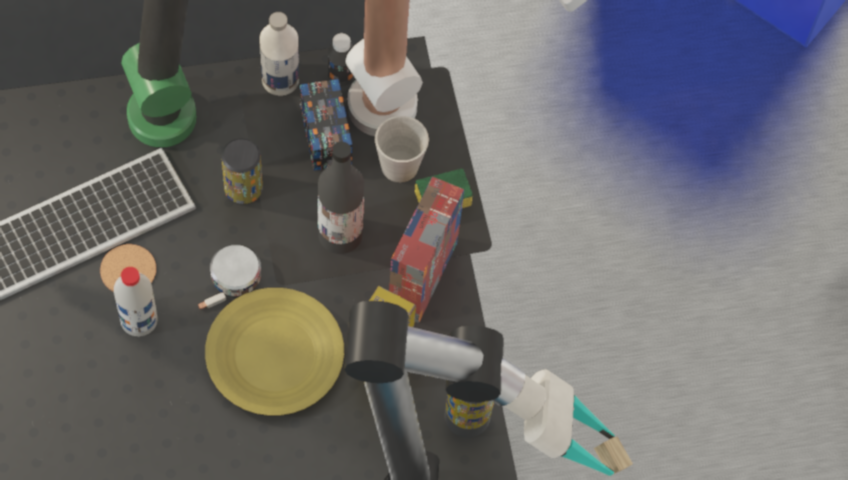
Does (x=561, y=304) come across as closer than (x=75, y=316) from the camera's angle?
No

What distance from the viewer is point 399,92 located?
338.1 cm

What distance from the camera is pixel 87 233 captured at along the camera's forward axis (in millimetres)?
3359

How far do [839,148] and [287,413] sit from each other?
182.3 centimetres

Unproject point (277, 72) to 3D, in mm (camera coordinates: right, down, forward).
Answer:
(-257, -293, 3446)

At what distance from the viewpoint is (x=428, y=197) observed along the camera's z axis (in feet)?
10.54

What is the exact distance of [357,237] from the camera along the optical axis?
3356 mm

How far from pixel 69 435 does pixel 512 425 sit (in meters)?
1.24

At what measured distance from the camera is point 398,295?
3269 millimetres

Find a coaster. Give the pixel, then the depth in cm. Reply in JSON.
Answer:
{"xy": [126, 259], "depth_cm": 335.5}

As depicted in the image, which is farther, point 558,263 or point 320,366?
point 558,263

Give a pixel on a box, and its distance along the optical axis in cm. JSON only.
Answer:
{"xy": [427, 244], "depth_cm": 317.3}

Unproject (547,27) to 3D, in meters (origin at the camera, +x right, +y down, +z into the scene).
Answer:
(0.291, -0.500, 4.636)

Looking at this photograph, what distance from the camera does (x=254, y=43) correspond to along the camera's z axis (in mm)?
3992

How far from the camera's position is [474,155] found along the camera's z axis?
176.11 inches

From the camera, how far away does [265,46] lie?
3.39m

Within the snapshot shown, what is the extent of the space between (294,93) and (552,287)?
1031mm

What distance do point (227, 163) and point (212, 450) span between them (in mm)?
483
